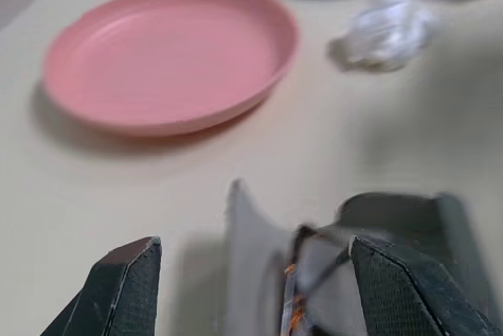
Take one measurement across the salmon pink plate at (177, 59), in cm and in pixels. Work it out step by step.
Actual size: about 18.7 cm
Endpoints: (44, 77), (297, 43)
Size in pixels = sqrt((297 - 44)^2 + (77 - 43)^2) = 255 px
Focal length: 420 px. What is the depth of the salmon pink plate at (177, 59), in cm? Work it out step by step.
Depth = focal length * actual size / size in pixels = 420 * 18.7 / 255 = 30.8 cm
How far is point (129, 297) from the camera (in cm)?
7.5
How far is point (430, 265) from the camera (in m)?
0.08
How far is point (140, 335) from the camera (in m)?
0.08
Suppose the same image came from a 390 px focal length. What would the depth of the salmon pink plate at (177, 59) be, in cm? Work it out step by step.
Depth = focal length * actual size / size in pixels = 390 * 18.7 / 255 = 28.6 cm
